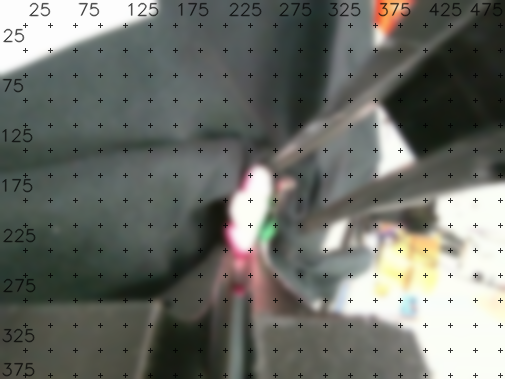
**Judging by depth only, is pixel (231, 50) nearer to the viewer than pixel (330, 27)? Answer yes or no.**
Yes.

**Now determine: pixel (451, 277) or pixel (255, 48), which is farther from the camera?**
Pixel (451, 277) is deeper.

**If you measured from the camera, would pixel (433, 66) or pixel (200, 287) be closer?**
The closer one is pixel (200, 287).

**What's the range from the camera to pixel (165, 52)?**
9.0 cm.

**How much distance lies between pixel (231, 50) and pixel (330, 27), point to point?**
Roughly 8.8 cm in a straight line.

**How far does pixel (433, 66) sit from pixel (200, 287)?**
I'd say 13.4 cm.

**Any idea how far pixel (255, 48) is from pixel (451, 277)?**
About 122.3 cm, straight-line.

